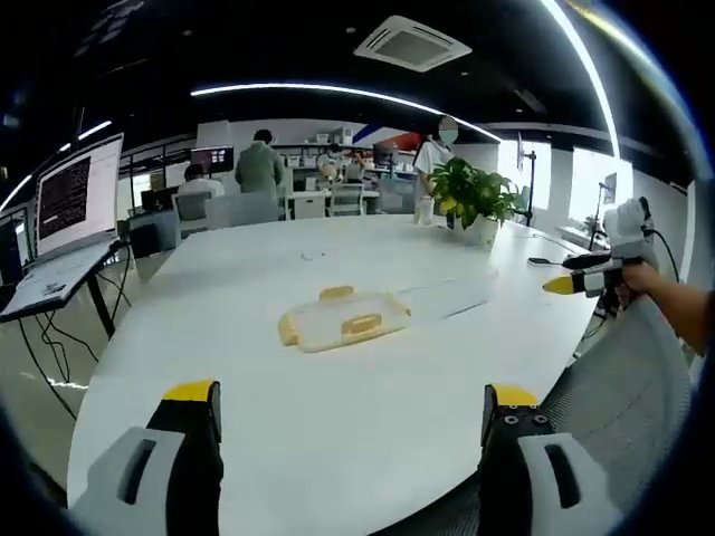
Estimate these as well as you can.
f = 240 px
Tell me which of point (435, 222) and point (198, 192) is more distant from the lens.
Point (198, 192)
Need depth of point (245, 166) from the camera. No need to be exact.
2.2 m
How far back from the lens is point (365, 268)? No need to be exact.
0.6 m
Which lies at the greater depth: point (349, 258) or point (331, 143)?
Point (331, 143)
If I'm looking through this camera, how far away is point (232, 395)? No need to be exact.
0.2 m
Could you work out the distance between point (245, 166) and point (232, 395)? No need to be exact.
2.6 m
